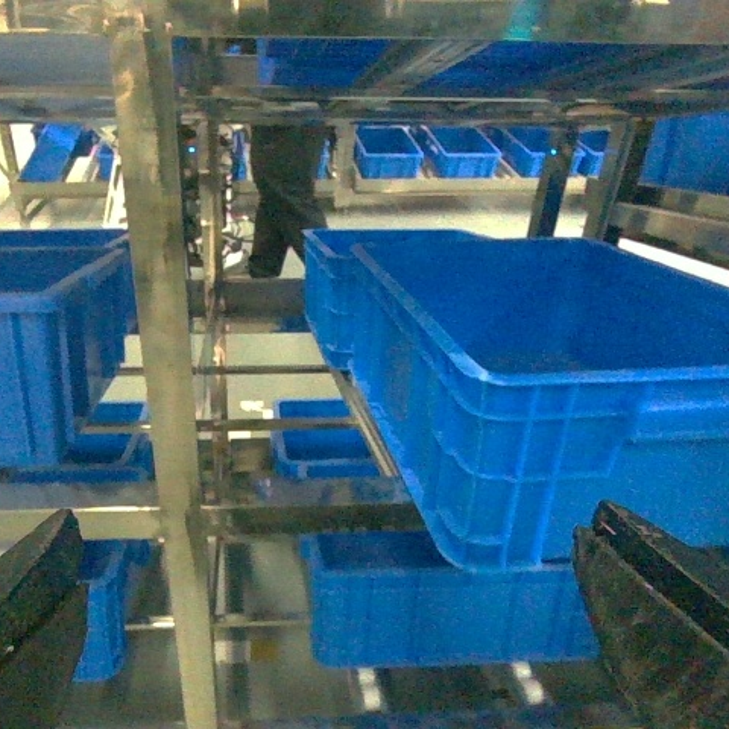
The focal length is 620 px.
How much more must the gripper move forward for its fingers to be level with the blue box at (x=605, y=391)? 25 centimetres
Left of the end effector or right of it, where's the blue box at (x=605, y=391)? Right
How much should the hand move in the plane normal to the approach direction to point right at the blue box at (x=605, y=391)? 20 centimetres to the right / 13 centimetres down
